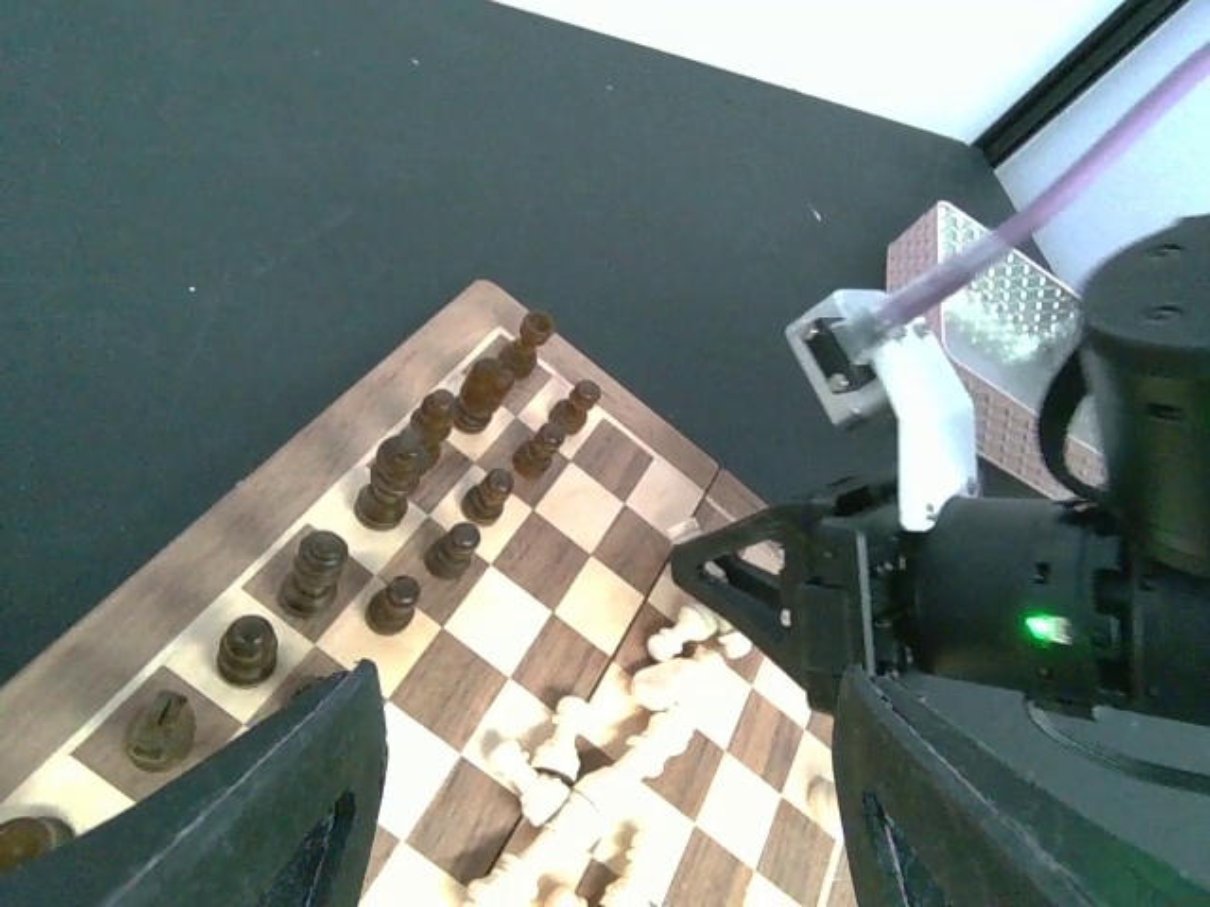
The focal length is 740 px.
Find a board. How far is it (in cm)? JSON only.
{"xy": [560, 599], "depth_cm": 28.5}
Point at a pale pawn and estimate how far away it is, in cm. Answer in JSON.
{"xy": [556, 756], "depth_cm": 24.3}
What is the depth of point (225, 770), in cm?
6.4
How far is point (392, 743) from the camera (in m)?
0.24
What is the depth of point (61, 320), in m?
0.27
